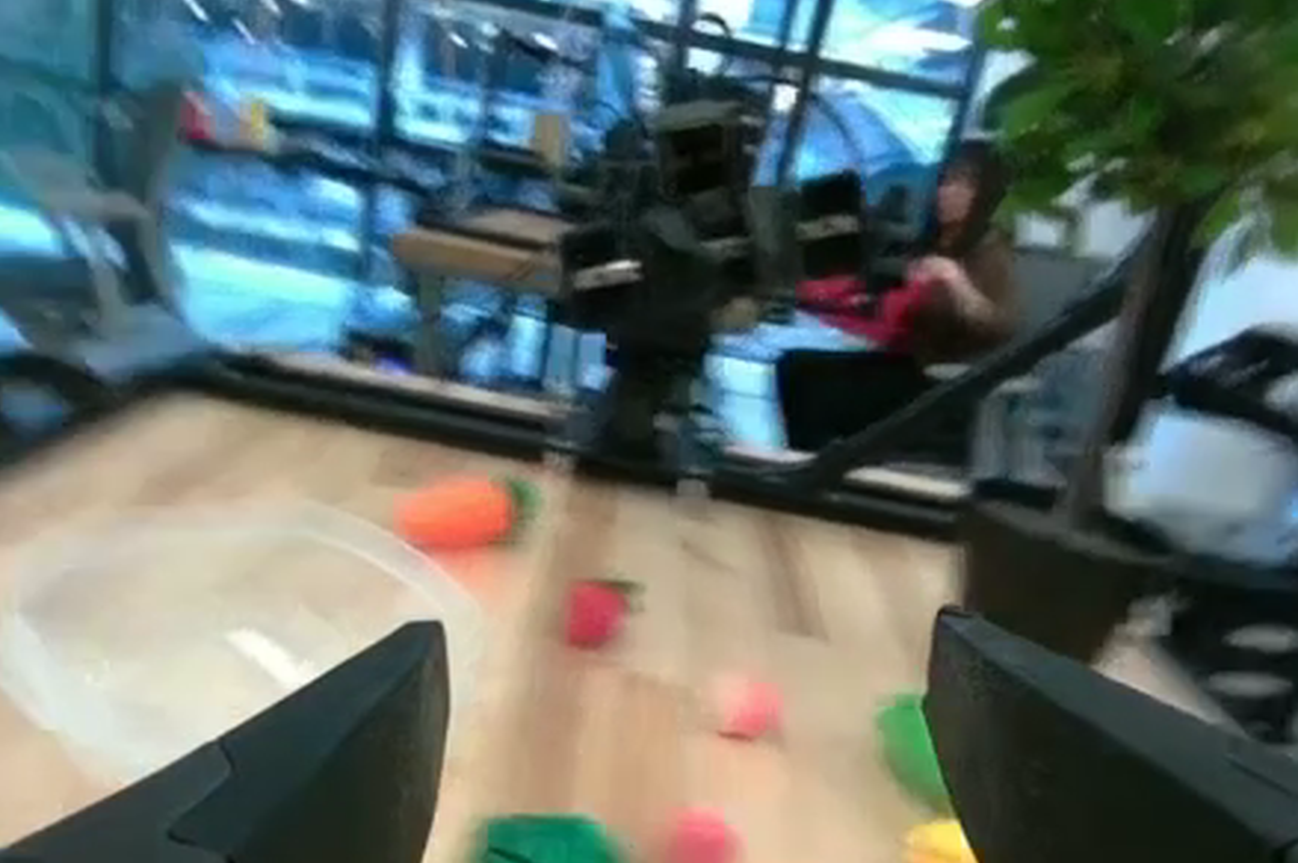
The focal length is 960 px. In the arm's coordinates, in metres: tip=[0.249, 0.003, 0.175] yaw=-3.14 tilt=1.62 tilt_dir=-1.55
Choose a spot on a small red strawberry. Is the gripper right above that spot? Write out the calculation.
Small red strawberry: pixel (598, 598)
Where the gripper would land: below the picture
Error right in the picture ~ 0.024 m
Error up in the picture ~ 0.363 m
Picture right, in the arm's axes = (cos(yaw), sin(yaw)) = (cos(-3.14), sin(-3.14)) = (-1.000, -0.002)
Picture up, in the arm's axes = (-sin(yaw), cos(yaw)) = (0.002, -1.000)
Move = error right * picture right + error up * picture up = 0.024 * (-1.000, -0.002) + 0.363 * (0.002, -1.000) = (-0.023, -0.363) m
New position = tip + move = (0.249, 0.003) + (-0.023, -0.363) = (0.226, -0.360) m
Length of the move = sqrt((-0.023)**2 + (-0.363)**2) = 0.364 m
Lined up (within 0.02 m)? 0.364 >= 0.02, so no
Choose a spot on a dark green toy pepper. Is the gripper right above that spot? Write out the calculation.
Dark green toy pepper: pixel (545, 852)
Where the gripper would land: below the picture
Error right in the picture ~ 0.006 m
Error up in the picture ~ 0.146 m
Picture right, in the arm's axes = (cos(yaw), sin(yaw)) = (cos(-3.14), sin(-3.14)) = (-1.000, -0.002)
Picture up, in the arm's axes = (-sin(yaw), cos(yaw)) = (0.002, -1.000)
Move = error right * picture right + error up * picture up = 0.006 * (-1.000, -0.002) + 0.146 * (0.002, -1.000) = (-0.006, -0.146) m
New position = tip + move = (0.249, 0.003) + (-0.006, -0.146) = (0.243, -0.143) m
Length of the move = sqrt((-0.006)**2 + (-0.146)**2) = 0.146 m
Lined up (within 0.02 m)? 0.146 >= 0.02, so no
